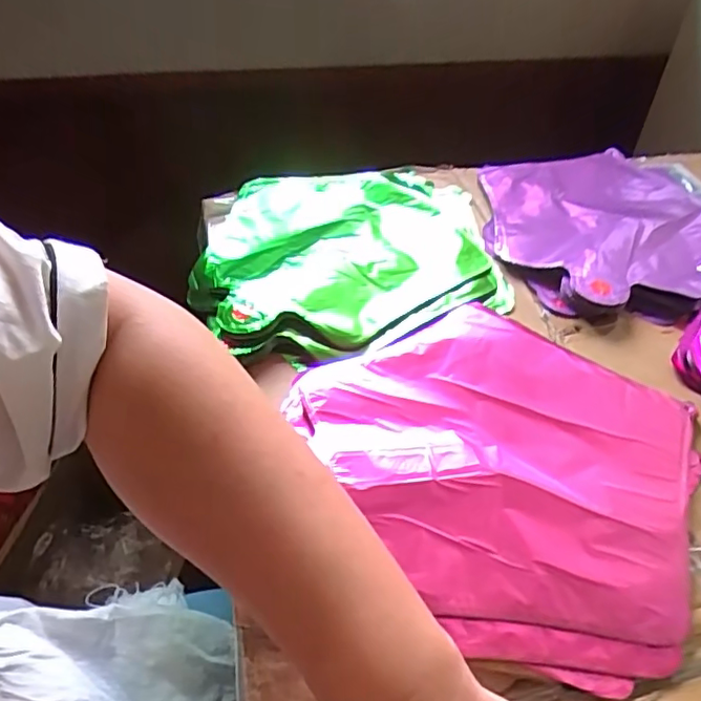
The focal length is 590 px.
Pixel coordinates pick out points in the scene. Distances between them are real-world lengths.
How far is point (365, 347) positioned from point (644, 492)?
197mm

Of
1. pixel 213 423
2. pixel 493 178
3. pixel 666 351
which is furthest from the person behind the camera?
pixel 493 178

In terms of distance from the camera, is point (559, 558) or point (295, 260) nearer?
point (559, 558)

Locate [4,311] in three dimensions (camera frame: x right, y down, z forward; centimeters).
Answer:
(-12.5, -1.4, 21.5)

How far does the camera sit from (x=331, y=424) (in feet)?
1.194

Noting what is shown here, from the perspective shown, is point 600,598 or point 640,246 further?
point 640,246

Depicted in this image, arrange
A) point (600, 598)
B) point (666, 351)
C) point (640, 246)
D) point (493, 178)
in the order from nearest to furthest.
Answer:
point (600, 598) < point (666, 351) < point (640, 246) < point (493, 178)

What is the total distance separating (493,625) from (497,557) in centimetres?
3.4

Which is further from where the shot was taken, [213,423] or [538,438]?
[538,438]

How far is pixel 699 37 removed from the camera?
0.914m

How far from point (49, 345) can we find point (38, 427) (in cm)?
3.4

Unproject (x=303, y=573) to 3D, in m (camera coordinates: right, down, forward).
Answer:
(-0.018, 0.086, 0.228)

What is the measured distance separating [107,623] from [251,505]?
264mm

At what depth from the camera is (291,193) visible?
0.641 metres

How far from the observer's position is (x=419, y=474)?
1.120ft

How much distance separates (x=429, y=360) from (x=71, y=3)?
0.609 meters

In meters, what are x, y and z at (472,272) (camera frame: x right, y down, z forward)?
(0.102, -0.065, 0.493)

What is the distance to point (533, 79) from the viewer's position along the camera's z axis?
0.799m

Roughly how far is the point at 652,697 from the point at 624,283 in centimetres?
30.1

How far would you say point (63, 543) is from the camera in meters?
0.877

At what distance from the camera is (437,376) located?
404 millimetres

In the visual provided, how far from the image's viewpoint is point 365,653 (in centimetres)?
22.0

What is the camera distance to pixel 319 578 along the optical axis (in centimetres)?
22.8
